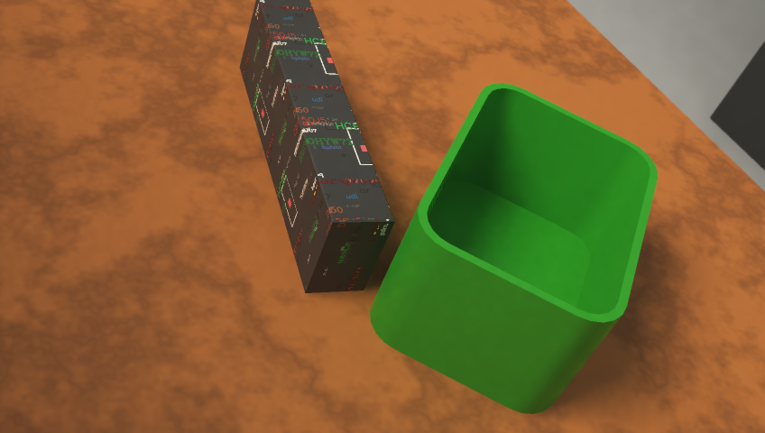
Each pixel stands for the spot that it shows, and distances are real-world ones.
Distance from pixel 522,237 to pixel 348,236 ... 141 mm
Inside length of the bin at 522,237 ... 139 mm
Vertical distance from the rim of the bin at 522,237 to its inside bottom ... 74 mm
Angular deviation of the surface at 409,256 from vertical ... 0°
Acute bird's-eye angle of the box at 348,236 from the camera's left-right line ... 73°
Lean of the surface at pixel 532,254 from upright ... 90°
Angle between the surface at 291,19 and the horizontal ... 0°
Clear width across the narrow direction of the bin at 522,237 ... 98 mm
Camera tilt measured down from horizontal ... 43°
